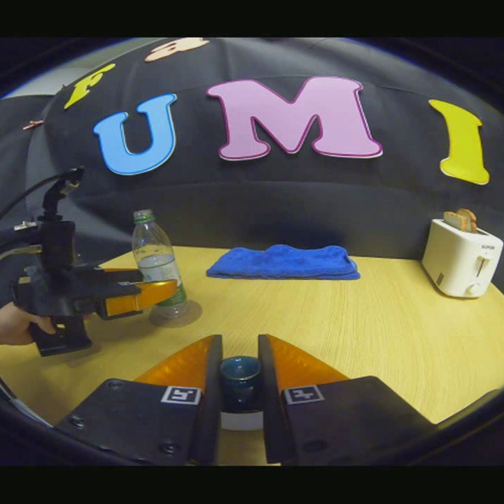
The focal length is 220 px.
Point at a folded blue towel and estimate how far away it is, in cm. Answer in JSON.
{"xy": [285, 262], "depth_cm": 53.7}
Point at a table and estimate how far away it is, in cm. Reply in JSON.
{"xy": [385, 336], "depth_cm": 27.7}
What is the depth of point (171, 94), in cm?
44.1
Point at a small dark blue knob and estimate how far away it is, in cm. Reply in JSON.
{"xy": [239, 371], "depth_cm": 10.1}
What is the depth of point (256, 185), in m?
0.55
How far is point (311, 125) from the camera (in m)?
0.41
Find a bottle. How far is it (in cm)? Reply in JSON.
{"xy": [157, 262], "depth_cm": 32.6}
